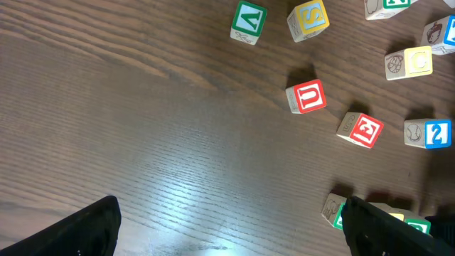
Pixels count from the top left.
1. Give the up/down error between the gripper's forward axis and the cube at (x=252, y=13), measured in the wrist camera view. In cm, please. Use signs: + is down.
-7.4
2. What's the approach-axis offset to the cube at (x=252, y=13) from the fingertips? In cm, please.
18.9
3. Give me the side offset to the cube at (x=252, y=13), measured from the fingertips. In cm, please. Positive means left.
-2.3
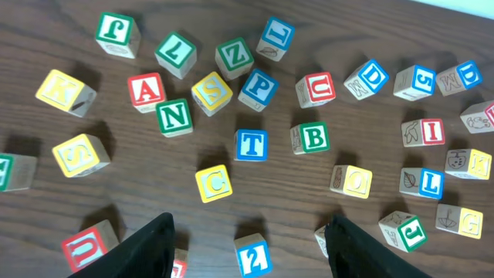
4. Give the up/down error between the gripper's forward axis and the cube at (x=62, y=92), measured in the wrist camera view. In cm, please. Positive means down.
-1.2
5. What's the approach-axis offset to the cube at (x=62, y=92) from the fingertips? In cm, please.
14.7
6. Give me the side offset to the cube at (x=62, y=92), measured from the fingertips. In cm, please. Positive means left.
+16.6
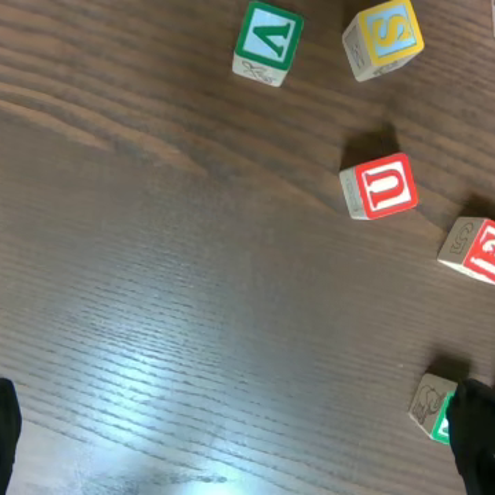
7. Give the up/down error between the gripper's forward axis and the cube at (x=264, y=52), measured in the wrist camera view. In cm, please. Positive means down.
-6.1
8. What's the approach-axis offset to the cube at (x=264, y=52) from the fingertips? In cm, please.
18.4
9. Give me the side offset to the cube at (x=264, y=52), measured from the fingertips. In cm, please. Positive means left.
-1.8
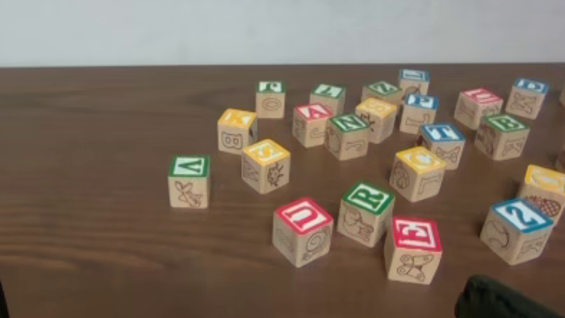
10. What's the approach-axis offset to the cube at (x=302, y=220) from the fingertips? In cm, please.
18.6
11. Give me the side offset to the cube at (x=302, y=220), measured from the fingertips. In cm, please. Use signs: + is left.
-5.0
